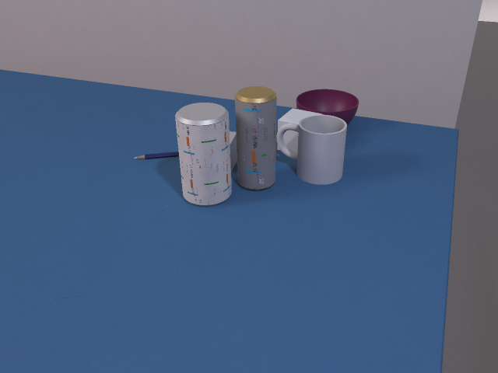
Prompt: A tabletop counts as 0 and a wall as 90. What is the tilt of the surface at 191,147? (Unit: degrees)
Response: approximately 90 deg

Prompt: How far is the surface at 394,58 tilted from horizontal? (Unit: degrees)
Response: approximately 90 deg

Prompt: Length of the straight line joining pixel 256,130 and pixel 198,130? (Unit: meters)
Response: approximately 0.081 m

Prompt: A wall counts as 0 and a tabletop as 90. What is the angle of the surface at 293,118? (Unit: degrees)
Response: approximately 89 deg

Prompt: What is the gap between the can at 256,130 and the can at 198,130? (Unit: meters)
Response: approximately 0.014 m

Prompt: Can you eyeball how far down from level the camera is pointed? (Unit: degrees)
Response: approximately 31 deg

